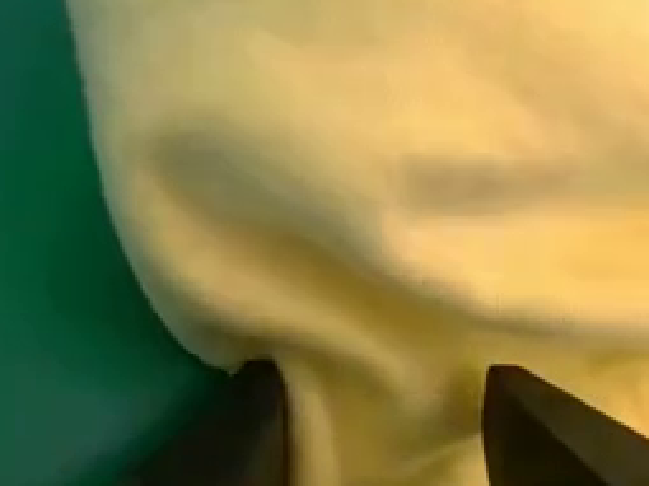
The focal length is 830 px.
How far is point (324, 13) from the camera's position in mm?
94

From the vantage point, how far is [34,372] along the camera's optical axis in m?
0.097

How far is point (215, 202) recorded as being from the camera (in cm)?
9.7

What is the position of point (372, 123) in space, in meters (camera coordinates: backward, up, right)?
(-0.094, 0.013, 0.005)

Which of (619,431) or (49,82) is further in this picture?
(49,82)

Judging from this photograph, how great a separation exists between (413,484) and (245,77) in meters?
0.052

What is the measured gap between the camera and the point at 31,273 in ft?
0.334

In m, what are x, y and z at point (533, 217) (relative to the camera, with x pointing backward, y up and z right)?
(-0.101, 0.003, 0.025)

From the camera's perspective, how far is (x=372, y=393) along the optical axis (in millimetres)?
100

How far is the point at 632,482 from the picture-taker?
72mm

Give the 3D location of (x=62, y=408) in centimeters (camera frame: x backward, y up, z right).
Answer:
(-9.7, -2.0, -3.1)

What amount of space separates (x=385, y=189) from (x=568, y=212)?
2.4cm

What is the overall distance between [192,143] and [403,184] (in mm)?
24

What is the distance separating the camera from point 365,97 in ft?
0.310

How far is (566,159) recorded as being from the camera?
0.098 meters

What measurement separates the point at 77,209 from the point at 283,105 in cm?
3.3

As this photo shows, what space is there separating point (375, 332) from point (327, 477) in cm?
1.8

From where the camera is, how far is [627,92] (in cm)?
9.7
